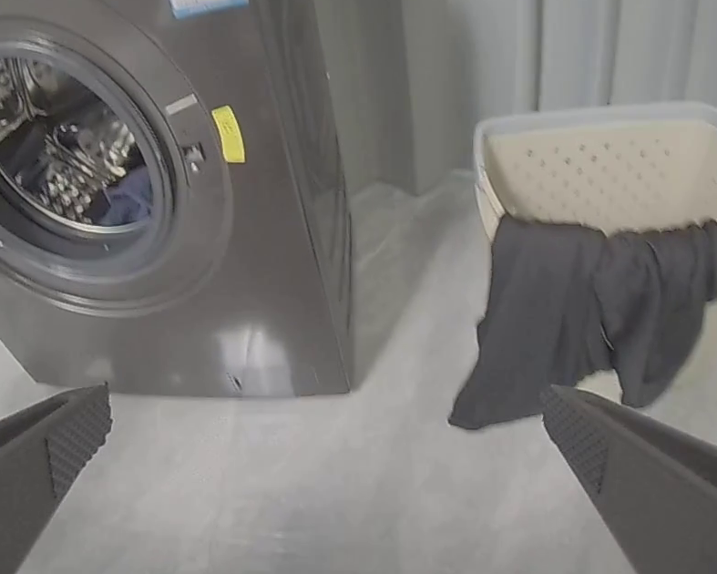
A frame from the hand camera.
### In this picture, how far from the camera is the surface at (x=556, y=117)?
627 mm, roughly.

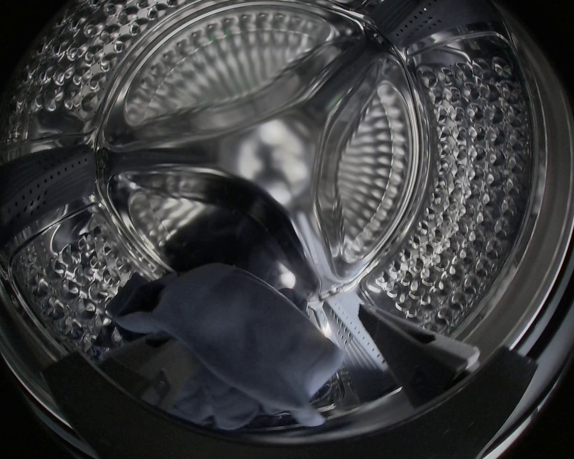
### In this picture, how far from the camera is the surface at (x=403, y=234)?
229 mm, roughly.

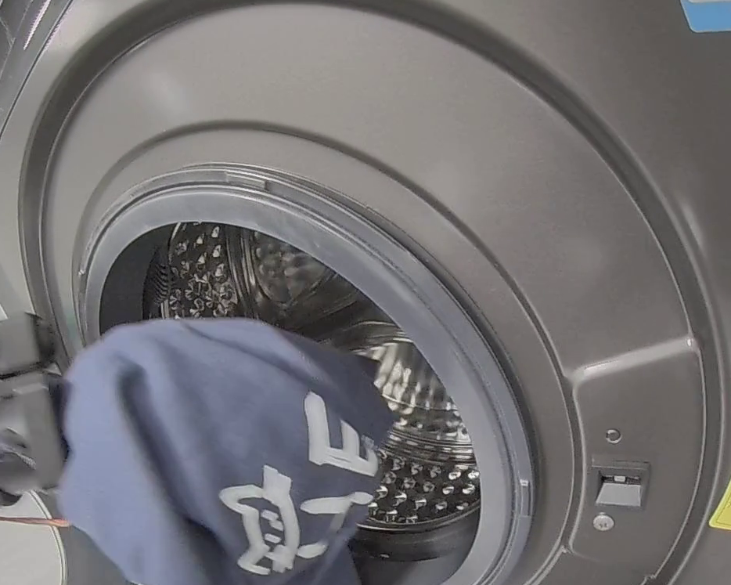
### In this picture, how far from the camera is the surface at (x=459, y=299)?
143 mm, roughly.

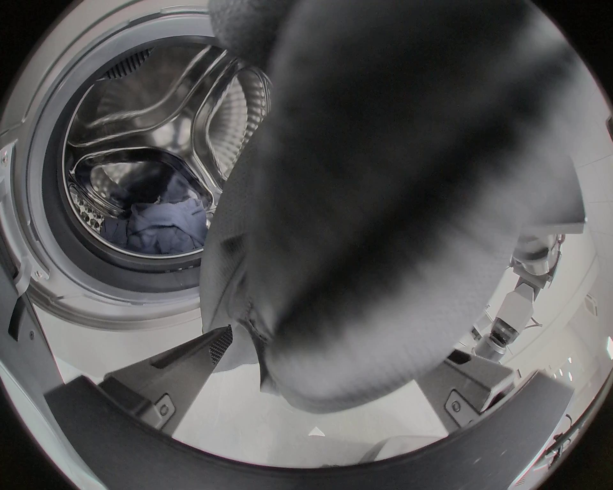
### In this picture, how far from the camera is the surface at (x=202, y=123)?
278 mm, roughly.

